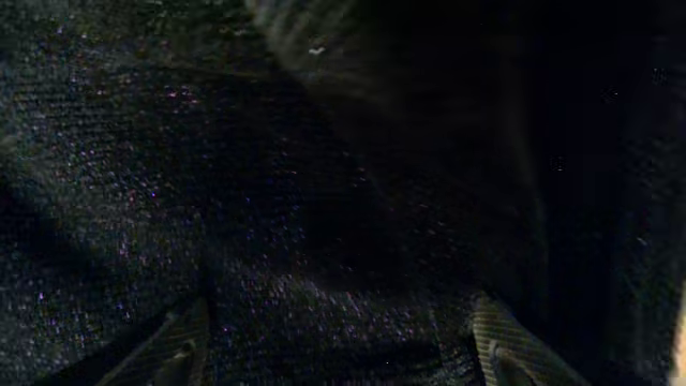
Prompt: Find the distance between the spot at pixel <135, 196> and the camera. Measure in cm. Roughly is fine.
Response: 10 cm.

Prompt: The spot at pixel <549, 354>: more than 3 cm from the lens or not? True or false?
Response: True.

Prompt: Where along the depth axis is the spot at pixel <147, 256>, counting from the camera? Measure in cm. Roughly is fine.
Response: 10 cm.

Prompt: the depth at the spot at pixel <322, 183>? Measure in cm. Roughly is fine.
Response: 10 cm.

